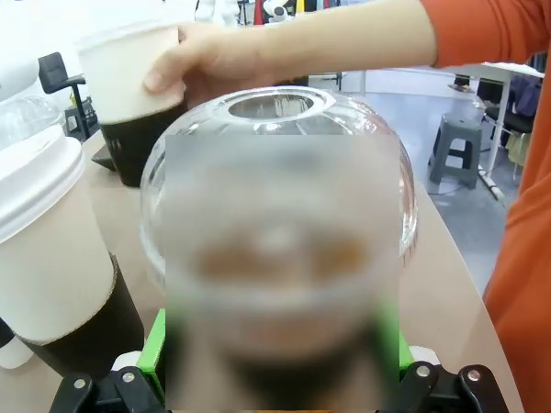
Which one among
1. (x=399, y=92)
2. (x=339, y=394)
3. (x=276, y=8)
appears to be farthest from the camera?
(x=399, y=92)

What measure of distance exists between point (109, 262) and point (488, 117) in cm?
270.5

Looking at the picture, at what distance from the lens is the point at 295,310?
0.270 feet

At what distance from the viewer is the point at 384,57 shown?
0.255 m

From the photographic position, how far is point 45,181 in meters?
0.104

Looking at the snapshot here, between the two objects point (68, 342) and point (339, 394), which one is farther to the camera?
point (68, 342)

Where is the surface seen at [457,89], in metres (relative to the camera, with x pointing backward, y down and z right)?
(-4.033, -1.690, 2.572)

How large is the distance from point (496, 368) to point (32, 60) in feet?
3.027

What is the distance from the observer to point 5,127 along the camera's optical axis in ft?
0.657

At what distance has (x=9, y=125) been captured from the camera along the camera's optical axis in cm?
20.2

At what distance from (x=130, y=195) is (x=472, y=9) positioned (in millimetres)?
442

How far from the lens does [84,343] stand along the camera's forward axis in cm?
13.8

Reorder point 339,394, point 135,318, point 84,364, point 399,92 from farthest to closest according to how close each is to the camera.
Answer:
point 399,92 > point 135,318 > point 84,364 > point 339,394

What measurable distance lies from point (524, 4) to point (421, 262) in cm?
27.7

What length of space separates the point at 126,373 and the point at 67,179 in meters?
0.078

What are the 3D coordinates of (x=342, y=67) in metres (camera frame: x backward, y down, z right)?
(-0.261, -0.118, 0.056)

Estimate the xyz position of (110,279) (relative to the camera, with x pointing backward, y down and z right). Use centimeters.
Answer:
(-15.7, 3.7, -8.6)

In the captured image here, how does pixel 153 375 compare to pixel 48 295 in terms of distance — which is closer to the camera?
pixel 153 375

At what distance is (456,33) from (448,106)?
395.5 cm

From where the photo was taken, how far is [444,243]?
291 mm

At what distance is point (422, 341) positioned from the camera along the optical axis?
20.8 cm

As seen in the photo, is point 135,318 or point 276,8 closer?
point 135,318

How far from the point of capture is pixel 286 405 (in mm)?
83
